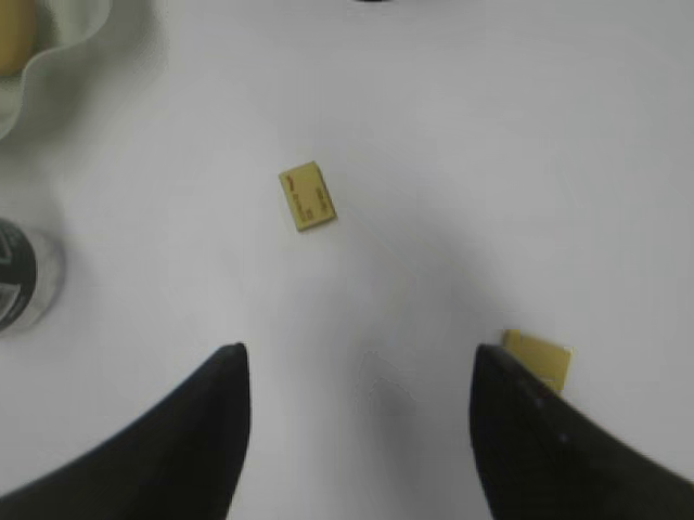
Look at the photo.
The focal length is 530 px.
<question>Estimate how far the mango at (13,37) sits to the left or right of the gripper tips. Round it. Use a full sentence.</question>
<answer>To be in line with the mango at (13,37), the fingertips should slide 17 centimetres to the left.</answer>
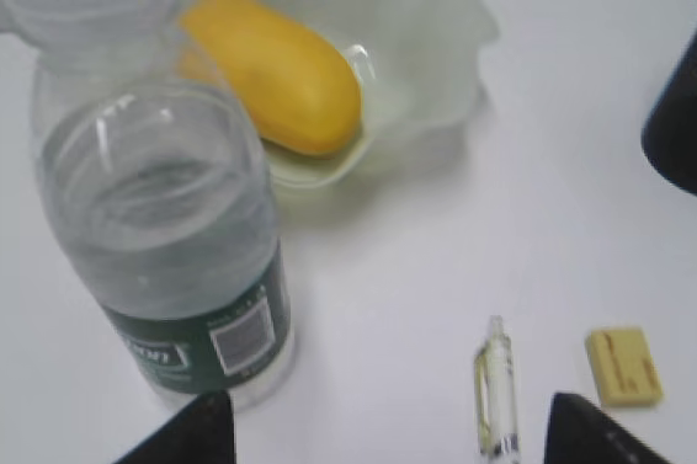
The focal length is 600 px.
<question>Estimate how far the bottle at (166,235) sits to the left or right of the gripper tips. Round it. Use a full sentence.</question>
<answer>To be in line with the bottle at (166,235), the fingertips should slide 5 centimetres to the left.</answer>
